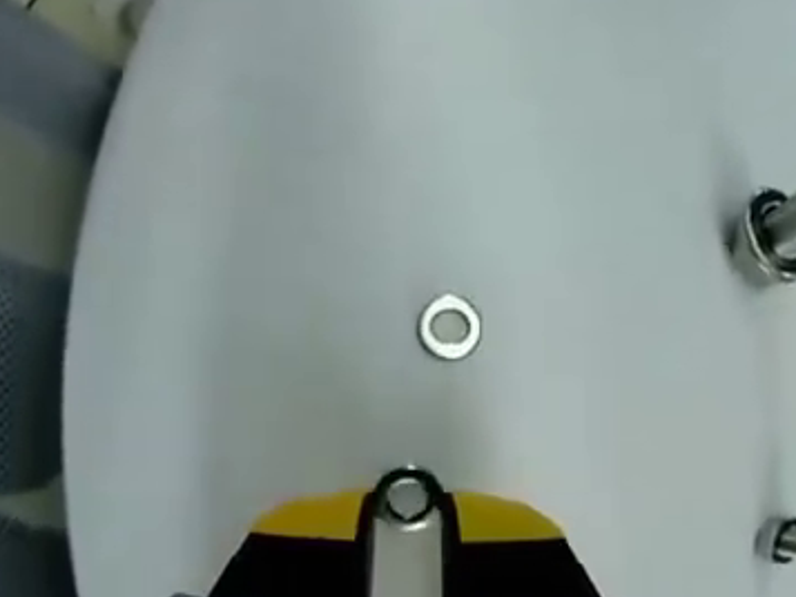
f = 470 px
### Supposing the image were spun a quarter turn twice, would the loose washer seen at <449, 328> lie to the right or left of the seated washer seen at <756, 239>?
right

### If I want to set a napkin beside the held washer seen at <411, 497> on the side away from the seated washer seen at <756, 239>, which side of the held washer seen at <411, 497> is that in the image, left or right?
left

